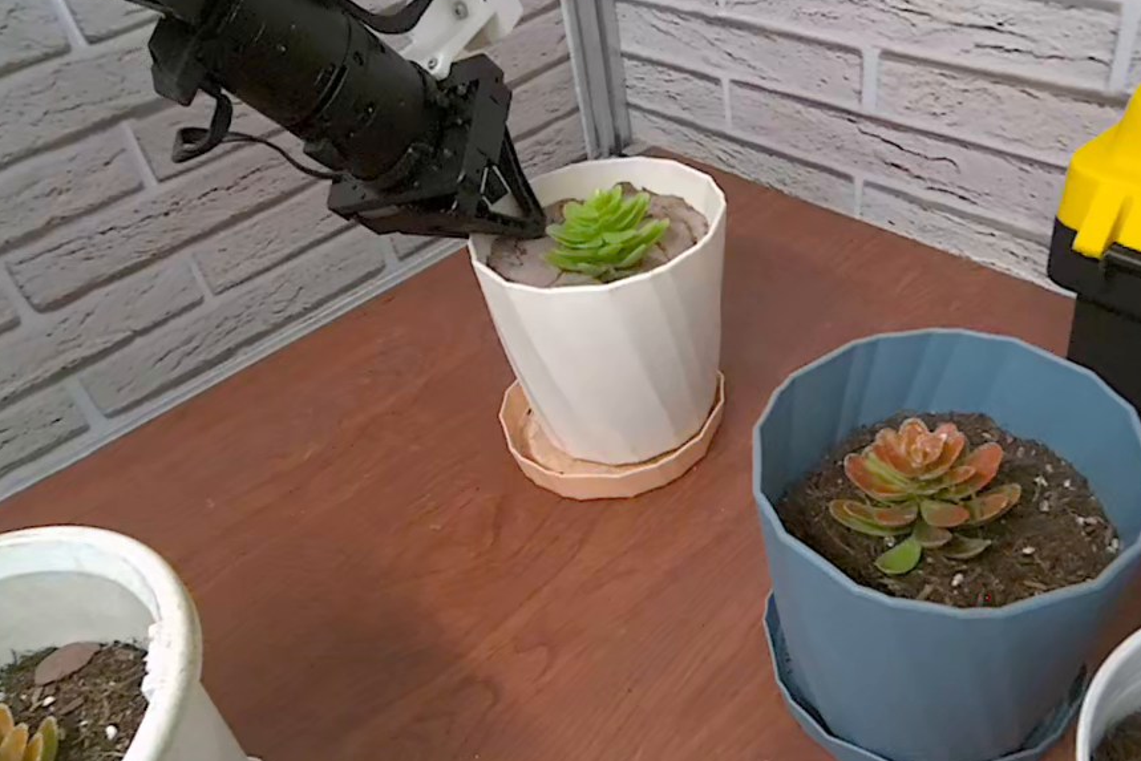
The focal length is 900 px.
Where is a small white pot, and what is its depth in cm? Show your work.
Position in the image: (618, 345)
Edge pixels: (489, 310), (720, 310)
Span in the image = 720 - 489 = 231 px
True span ≈ 11.9 cm
Distance = focal length × true span / span in the image = 900 × 11.9 / 231 = 46.4 cm
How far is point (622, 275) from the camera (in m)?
0.485
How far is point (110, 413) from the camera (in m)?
0.715
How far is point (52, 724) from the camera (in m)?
0.316
